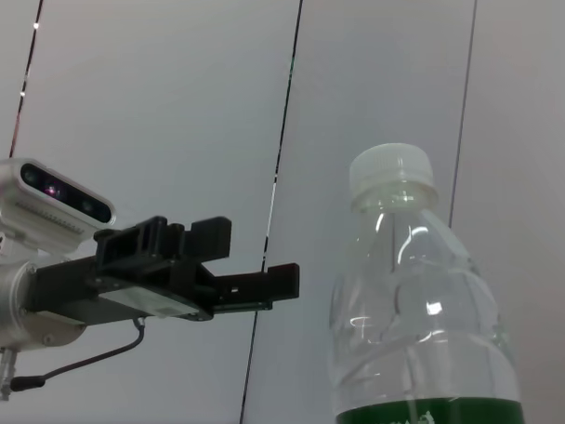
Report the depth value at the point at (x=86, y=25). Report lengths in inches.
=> About 31.8 inches
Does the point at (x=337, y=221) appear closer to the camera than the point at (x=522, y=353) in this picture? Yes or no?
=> No
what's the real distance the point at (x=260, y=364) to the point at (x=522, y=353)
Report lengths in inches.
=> About 18.0 inches
